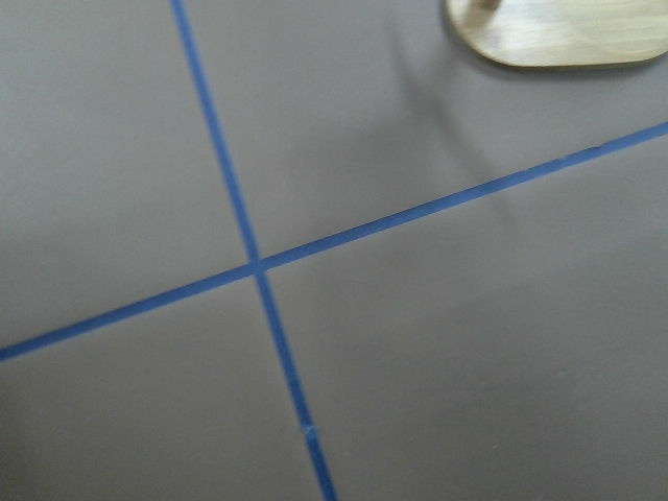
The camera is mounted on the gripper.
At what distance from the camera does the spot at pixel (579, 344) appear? 0.390 m.
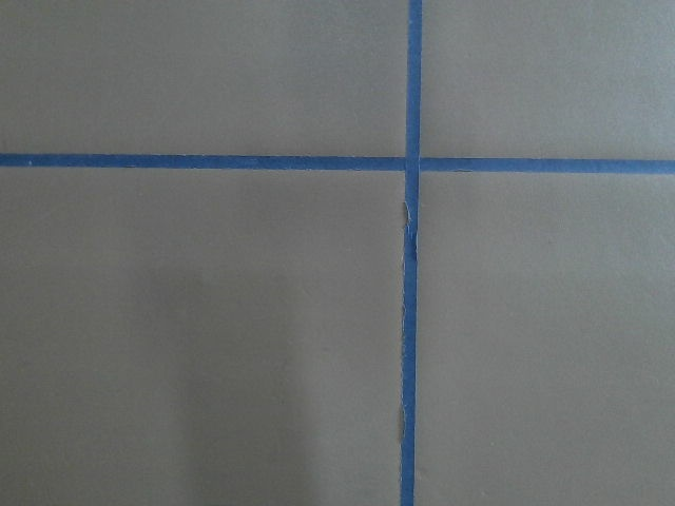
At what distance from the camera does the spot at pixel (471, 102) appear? 0.362 m.
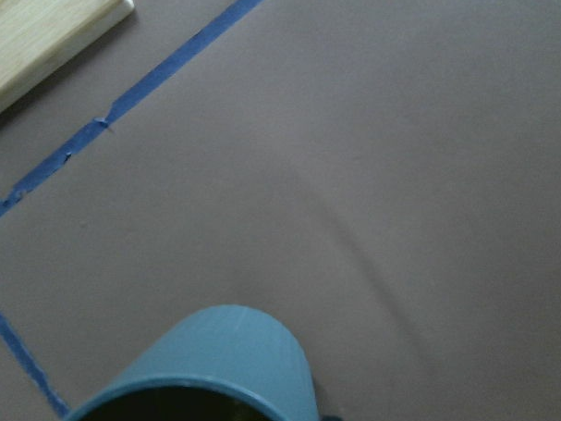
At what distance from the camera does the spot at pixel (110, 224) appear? 0.257 m.
